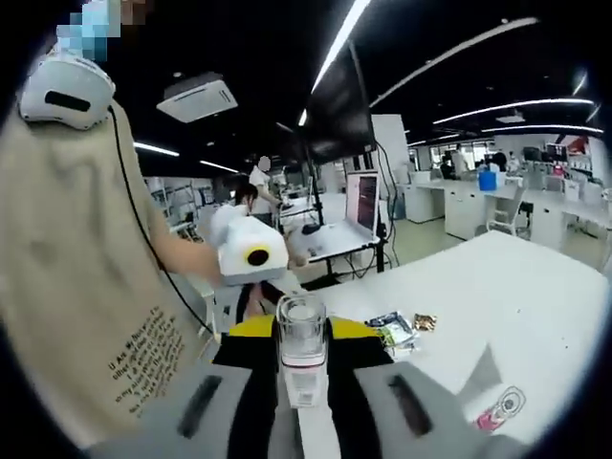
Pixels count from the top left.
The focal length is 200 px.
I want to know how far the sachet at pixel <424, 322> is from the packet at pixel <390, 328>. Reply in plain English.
The distance of the sachet at pixel <424, 322> from the packet at pixel <390, 328> is about 9.2 centimeters.
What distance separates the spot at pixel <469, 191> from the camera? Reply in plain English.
From where the picture was taken, the spot at pixel <469, 191> is about 197.1 centimeters away.
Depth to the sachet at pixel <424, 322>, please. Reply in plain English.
As far as I can tell, the sachet at pixel <424, 322> is 40.6 centimeters from the camera.
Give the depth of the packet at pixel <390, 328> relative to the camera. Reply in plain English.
From the viewpoint of this photo, the packet at pixel <390, 328> is 42.6 centimeters away.
